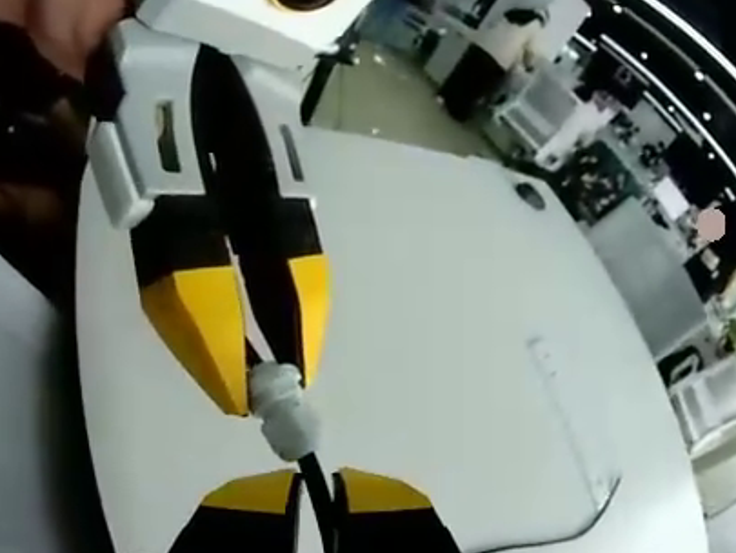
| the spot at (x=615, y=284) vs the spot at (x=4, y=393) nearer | the spot at (x=4, y=393) |
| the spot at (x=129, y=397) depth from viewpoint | 25.2 centimetres |
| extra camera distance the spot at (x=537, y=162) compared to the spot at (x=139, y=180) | 242.5 centimetres |
